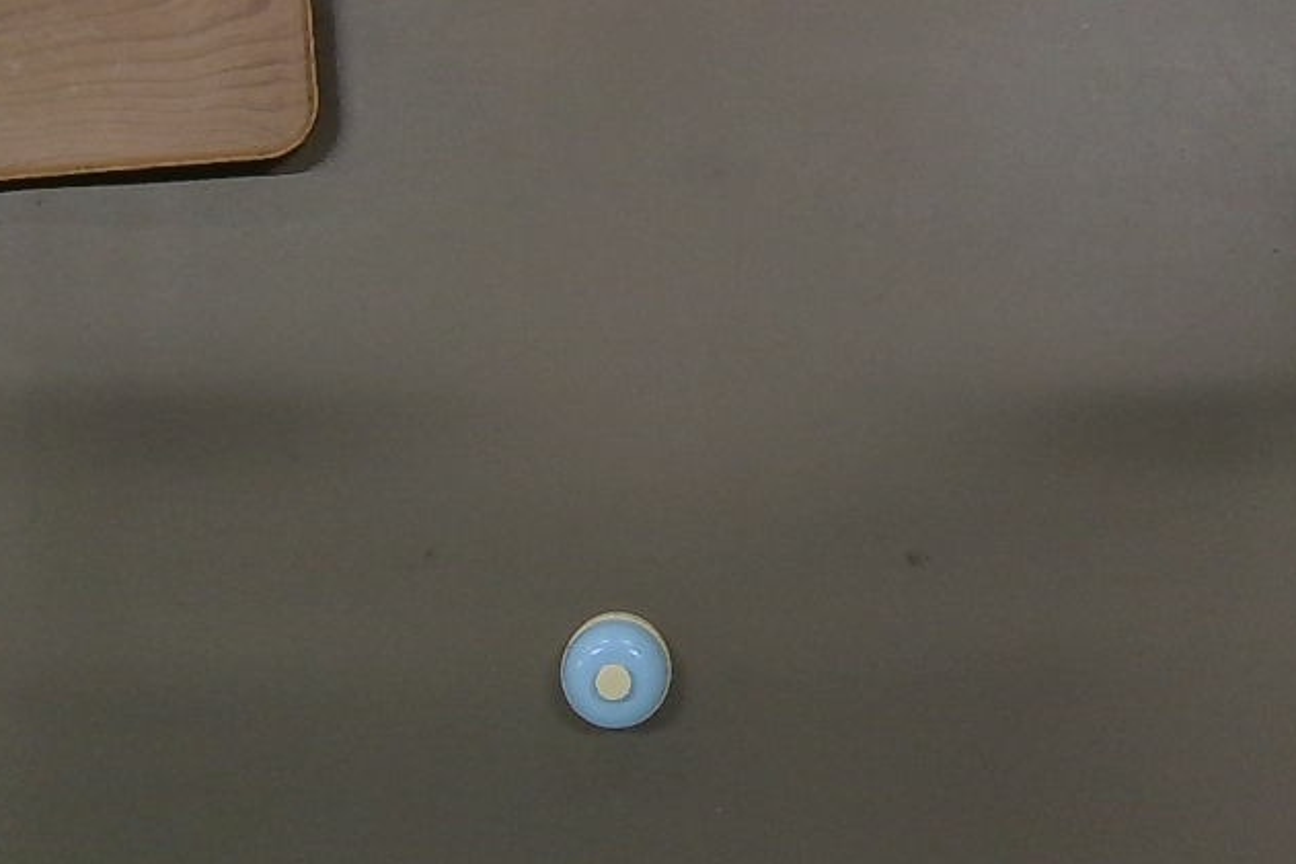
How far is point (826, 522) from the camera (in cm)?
84.1
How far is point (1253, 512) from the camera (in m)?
0.842
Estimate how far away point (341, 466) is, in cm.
84.1
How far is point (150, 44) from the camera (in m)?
0.851
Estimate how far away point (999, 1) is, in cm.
87.1
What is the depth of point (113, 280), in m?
0.846
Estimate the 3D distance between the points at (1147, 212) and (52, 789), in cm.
73.0
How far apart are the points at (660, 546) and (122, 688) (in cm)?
32.5
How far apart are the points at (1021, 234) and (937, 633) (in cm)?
24.3
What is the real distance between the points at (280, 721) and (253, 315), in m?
0.240
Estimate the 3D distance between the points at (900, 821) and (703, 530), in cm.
20.2
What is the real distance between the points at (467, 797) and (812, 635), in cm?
22.2
